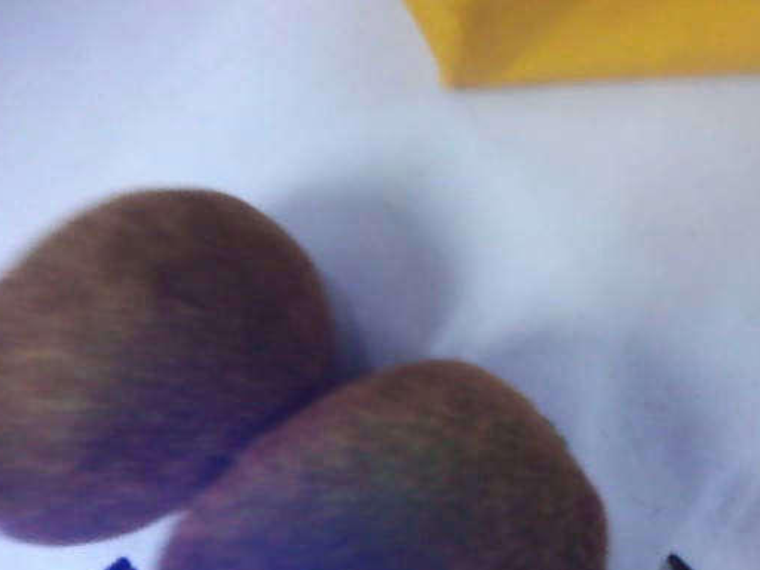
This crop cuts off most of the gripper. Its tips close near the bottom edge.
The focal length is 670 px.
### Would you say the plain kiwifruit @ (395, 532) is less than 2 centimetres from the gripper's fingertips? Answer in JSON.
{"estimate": true}

